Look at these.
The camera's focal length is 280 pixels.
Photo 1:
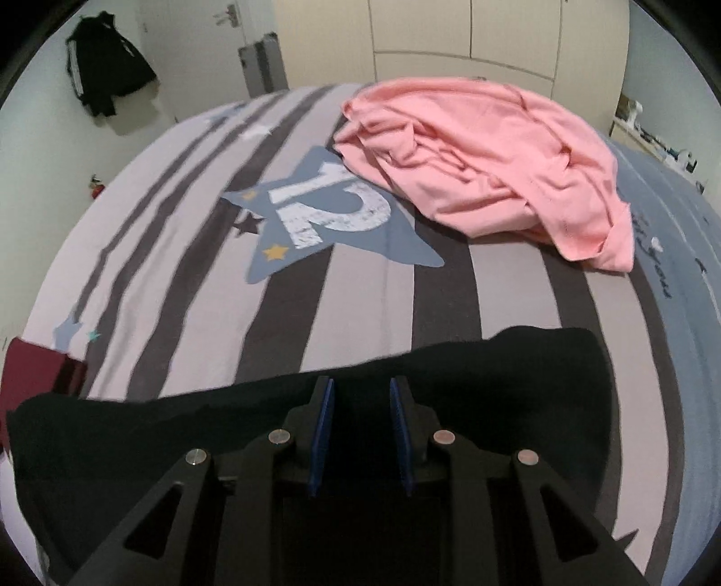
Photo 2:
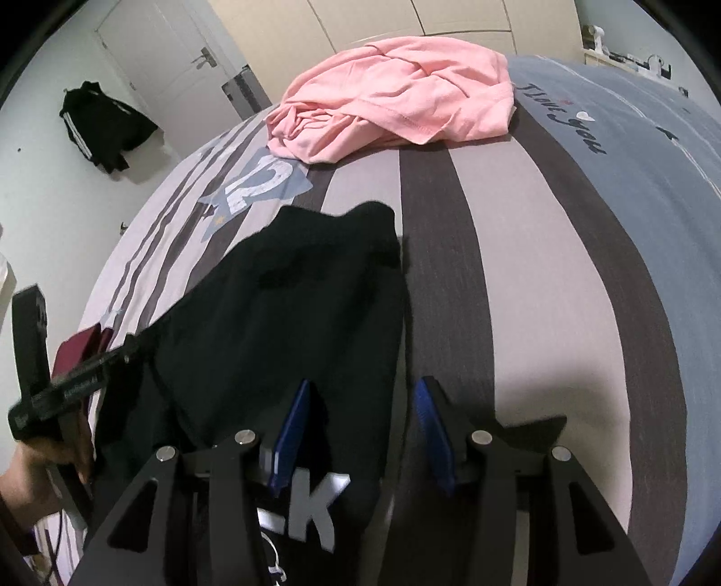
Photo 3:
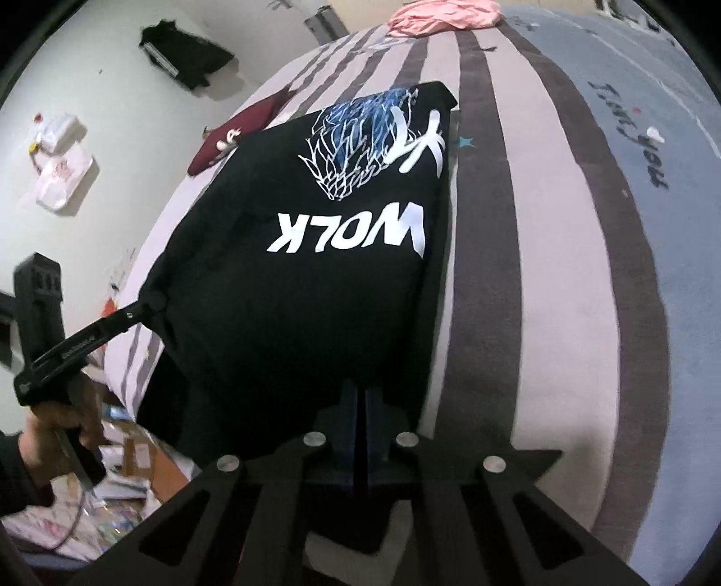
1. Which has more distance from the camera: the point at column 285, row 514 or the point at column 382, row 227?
The point at column 382, row 227.
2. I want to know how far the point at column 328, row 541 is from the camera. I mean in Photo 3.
5.1 inches.
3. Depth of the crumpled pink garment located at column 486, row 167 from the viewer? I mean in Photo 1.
7.0 inches.
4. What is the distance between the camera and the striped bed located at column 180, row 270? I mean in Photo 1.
8.1 inches.
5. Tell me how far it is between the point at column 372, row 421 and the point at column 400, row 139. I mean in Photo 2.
8.6 inches.
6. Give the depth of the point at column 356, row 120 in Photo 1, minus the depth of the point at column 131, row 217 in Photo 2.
-47.9 inches.
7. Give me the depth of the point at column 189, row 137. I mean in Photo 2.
64.0 inches.
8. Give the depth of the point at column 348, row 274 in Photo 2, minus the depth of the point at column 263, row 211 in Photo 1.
-3.9 inches.
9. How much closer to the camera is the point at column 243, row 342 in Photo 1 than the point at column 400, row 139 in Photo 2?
1.6 inches.
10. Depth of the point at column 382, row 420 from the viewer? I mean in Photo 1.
4.1 inches.
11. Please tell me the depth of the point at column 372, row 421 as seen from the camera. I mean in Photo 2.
4.1 inches.
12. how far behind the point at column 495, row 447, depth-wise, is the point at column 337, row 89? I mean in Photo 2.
6.3 inches.
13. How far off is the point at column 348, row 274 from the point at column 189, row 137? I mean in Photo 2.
98.0 inches.
